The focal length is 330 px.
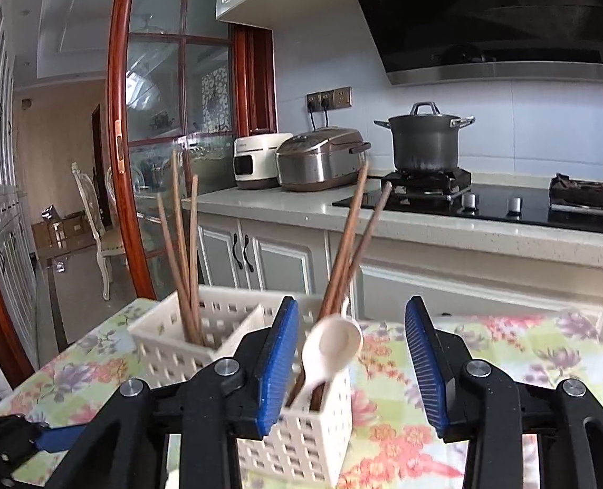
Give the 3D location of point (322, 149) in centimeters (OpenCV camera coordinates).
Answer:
(6.5, -31.8, 105.9)

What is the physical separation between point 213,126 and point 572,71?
1.573 metres

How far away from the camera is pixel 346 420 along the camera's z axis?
0.821 feet

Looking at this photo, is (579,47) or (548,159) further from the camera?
(548,159)

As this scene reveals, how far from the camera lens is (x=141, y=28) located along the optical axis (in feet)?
3.720

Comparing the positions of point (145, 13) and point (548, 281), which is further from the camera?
point (145, 13)

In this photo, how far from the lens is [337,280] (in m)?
0.219

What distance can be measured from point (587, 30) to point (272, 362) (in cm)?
106.6

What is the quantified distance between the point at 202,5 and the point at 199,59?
1.052 ft

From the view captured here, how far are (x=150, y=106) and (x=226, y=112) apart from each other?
1.463 feet

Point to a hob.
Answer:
(497, 205)

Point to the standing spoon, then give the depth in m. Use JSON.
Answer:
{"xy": [333, 345], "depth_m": 0.199}

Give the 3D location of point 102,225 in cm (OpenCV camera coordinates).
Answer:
(-175.6, -13.8, 246.0)

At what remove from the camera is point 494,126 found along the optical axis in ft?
3.011

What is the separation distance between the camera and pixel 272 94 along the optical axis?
1.592m

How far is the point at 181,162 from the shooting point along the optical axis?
4.832 feet

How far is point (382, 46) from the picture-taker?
951mm

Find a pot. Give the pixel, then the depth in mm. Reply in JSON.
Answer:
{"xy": [426, 142], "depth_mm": 778}

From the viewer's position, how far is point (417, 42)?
86.5 cm

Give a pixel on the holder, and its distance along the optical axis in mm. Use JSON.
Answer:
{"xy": [295, 448], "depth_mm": 199}
